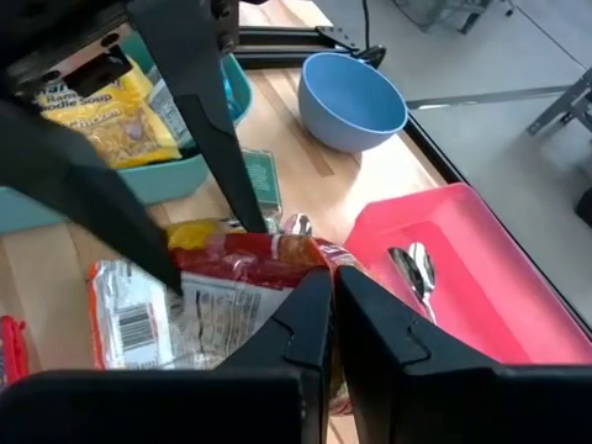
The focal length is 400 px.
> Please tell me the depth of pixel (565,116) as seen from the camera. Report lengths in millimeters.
3085
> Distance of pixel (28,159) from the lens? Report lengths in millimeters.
102
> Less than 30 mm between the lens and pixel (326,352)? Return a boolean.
False
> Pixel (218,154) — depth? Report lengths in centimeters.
11.5
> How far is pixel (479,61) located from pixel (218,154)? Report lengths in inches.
147.6
